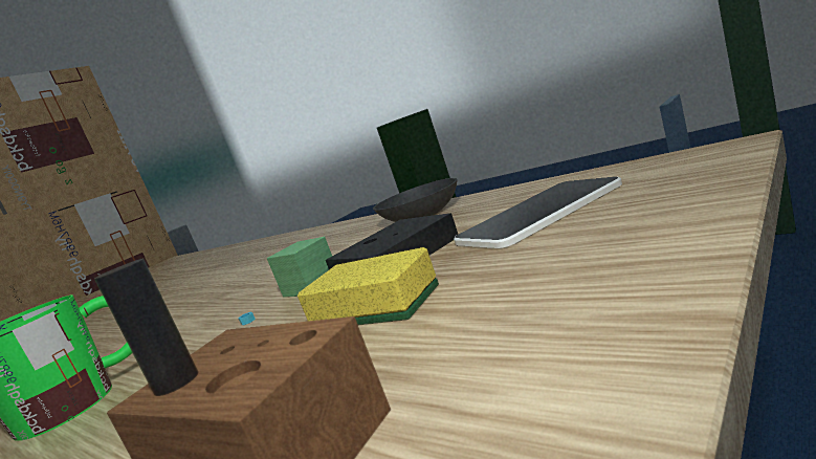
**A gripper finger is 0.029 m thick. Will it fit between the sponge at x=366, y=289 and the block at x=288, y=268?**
yes

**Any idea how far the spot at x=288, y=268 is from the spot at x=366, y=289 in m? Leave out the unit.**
0.160

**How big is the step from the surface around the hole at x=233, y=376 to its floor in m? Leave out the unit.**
0.005

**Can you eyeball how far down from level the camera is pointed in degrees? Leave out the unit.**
12

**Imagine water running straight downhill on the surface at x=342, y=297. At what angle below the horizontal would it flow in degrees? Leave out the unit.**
90

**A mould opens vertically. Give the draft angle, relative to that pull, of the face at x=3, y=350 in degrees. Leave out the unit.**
3

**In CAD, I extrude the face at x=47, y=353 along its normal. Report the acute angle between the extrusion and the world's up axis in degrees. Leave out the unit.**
86

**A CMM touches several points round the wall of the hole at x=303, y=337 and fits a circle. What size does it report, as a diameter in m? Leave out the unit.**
0.013

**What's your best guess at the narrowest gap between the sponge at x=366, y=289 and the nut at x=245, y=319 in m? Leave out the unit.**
0.097

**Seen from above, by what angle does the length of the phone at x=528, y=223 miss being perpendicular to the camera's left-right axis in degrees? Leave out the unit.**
62

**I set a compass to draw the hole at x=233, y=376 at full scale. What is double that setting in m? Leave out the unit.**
0.024

